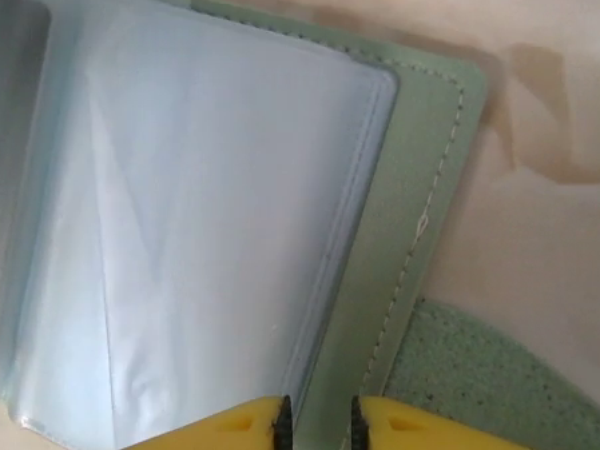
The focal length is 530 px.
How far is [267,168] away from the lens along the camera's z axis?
0.320ft

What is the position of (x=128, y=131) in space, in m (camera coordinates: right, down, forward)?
(-0.034, -0.019, 0.106)

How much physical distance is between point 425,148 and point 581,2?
1.37 inches

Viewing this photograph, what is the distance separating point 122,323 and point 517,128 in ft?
0.286

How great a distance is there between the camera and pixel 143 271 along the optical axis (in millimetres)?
109

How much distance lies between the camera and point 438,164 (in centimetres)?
8.8

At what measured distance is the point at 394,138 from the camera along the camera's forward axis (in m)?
0.089

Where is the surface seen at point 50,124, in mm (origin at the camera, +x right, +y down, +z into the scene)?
(-52, -21, 112)

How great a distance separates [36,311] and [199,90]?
64 millimetres

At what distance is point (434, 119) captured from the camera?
0.087m

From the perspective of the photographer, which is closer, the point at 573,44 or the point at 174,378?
the point at 573,44

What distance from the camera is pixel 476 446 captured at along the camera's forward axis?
70 mm

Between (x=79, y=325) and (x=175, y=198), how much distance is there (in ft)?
0.126

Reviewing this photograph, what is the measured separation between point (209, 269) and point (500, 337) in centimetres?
5.6

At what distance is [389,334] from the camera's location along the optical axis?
0.094m

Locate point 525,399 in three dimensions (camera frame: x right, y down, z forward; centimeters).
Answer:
(4.0, 3.1, 9.2)

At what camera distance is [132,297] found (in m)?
0.111

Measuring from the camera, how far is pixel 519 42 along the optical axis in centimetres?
8.8
